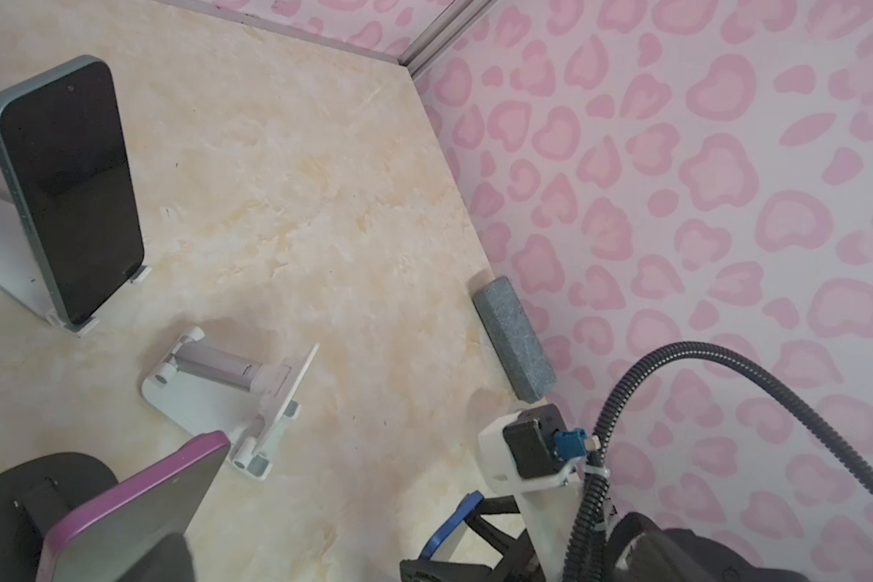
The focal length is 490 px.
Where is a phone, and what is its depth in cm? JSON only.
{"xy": [55, 119], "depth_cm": 24.5}
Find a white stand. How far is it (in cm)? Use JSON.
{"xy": [205, 387], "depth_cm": 37.1}
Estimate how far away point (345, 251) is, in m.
0.544
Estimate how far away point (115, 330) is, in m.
0.352
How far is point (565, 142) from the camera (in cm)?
71.1
